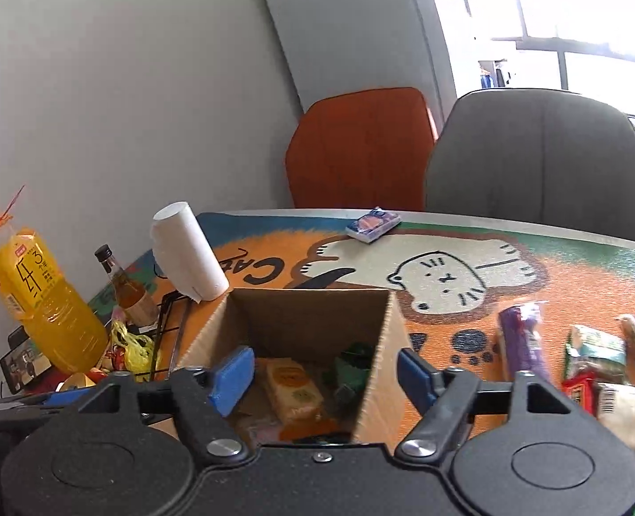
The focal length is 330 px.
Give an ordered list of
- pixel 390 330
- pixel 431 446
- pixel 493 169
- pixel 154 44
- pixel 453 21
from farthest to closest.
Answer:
1. pixel 453 21
2. pixel 154 44
3. pixel 493 169
4. pixel 390 330
5. pixel 431 446

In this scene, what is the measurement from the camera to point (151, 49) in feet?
2.14

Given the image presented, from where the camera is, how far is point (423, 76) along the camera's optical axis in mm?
774

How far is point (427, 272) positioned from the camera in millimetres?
398

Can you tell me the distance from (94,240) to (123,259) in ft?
0.30

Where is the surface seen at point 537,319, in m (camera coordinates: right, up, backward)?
(0.206, -0.056, -0.256)

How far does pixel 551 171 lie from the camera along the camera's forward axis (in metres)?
0.51

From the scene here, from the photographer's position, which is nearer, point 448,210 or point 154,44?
point 448,210

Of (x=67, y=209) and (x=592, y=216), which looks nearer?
(x=592, y=216)

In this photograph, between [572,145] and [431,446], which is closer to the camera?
[431,446]

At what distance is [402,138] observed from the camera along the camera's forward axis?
790mm

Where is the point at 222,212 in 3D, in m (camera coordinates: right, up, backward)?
(-0.229, 0.111, -0.775)

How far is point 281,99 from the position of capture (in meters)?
1.02

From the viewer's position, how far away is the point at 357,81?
0.89m

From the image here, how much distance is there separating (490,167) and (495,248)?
0.26 metres

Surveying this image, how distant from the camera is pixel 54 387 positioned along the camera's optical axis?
1.260ft

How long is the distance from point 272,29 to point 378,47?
39.5cm

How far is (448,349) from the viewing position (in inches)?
11.62

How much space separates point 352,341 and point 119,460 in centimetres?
24.3

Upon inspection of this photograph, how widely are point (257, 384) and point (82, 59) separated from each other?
79.9 centimetres

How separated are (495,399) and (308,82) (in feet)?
3.60

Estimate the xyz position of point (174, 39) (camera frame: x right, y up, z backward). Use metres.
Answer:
(-0.387, 0.597, -0.690)

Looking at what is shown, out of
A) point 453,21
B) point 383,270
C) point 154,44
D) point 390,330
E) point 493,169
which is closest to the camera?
point 390,330
